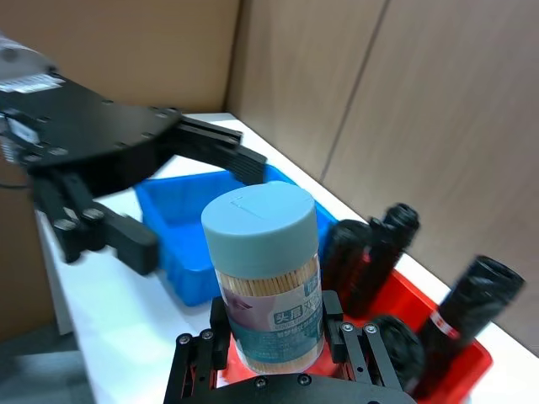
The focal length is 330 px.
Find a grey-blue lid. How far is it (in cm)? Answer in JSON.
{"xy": [261, 231], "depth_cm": 11.6}
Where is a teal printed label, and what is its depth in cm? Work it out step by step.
Position in the image: (275, 328)
Opposite edges: (231, 327), (321, 315)
Span in the image = √((321 − 231)² + (327 − 315)²) = 91 px
True span ≈ 3.9 cm
Depth = focal length × true span / span in the image = 330 × 3.9 / 91 = 14.1 cm
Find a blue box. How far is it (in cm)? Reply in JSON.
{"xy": [173, 202], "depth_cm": 48.1}
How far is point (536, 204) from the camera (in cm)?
41.9
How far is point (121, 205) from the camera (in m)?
0.506
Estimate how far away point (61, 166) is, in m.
0.138
